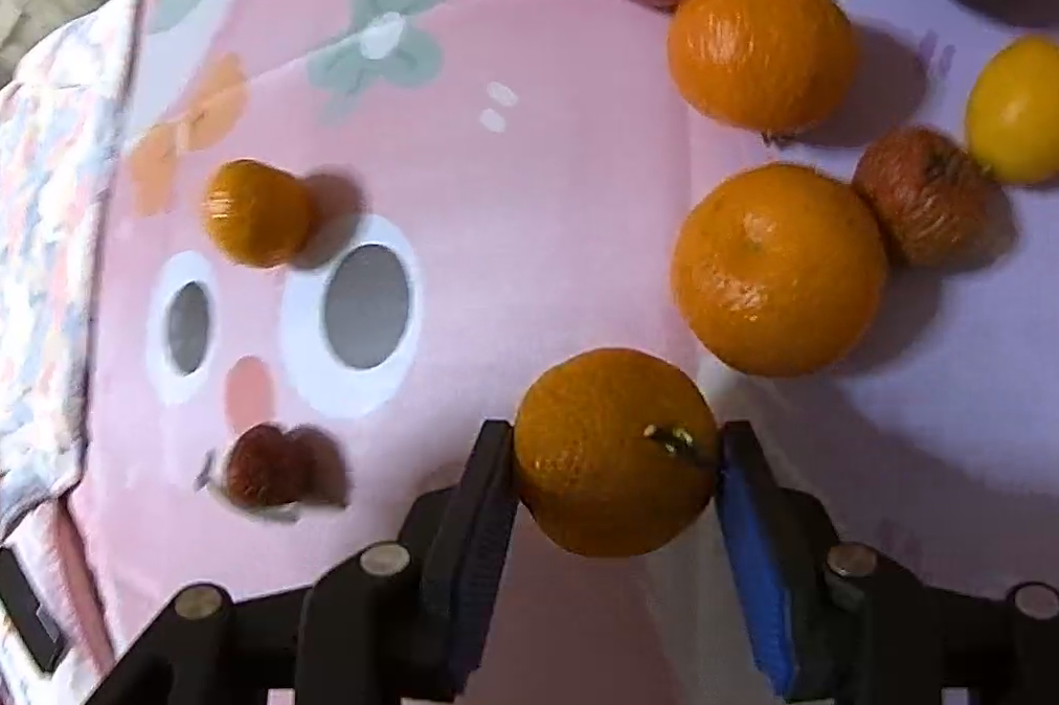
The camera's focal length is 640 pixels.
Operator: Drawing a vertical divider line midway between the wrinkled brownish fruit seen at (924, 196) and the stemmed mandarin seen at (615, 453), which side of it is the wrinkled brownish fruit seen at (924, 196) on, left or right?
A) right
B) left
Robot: A
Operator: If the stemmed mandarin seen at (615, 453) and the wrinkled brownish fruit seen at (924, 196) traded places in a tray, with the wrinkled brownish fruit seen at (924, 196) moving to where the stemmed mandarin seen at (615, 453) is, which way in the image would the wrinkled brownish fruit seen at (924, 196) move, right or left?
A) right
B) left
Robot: B
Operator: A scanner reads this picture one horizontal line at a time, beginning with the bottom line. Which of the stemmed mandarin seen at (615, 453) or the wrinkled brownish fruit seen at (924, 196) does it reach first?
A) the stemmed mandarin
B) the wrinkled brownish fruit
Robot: A
